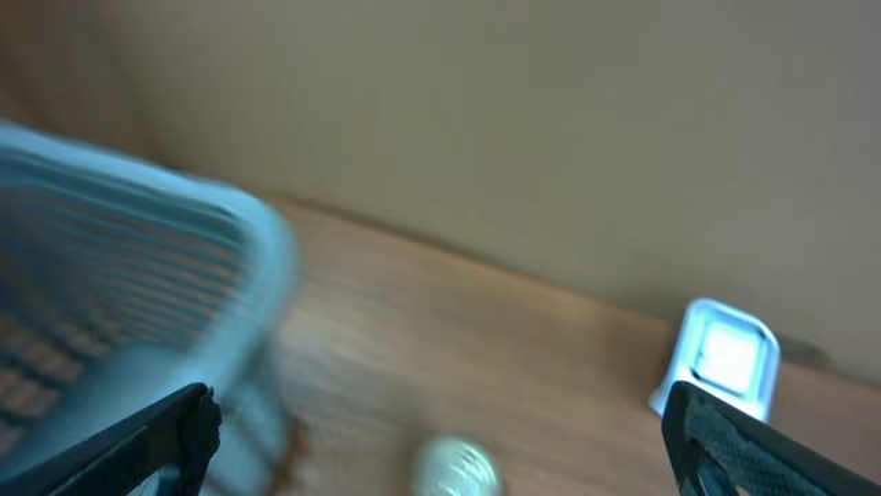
the blue basket seen at <147, 255> sideways correction (cm; count right as positive) ... -23.3
fingertip approach offset of the blue basket seen at <147, 255> (cm) ... 24.2
